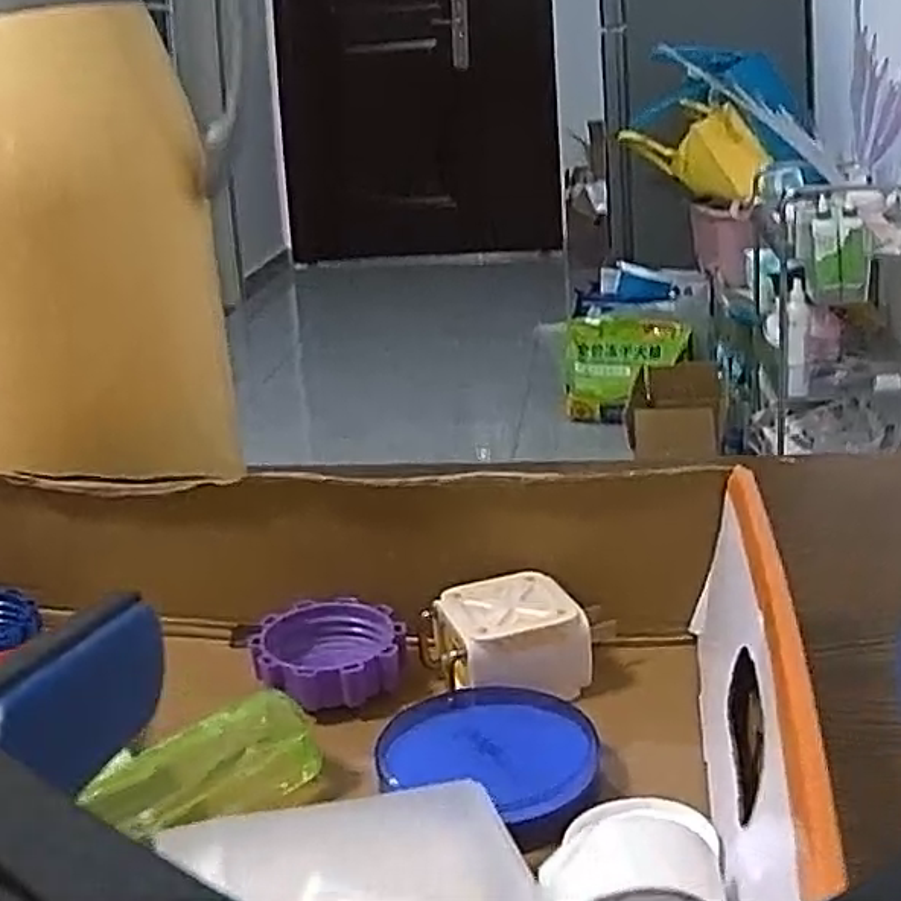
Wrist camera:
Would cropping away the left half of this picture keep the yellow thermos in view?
no
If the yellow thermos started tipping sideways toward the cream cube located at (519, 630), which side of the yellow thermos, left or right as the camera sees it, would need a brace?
right
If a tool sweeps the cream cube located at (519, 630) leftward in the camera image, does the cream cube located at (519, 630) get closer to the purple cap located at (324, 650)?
yes
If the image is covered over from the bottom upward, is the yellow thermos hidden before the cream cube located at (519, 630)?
no
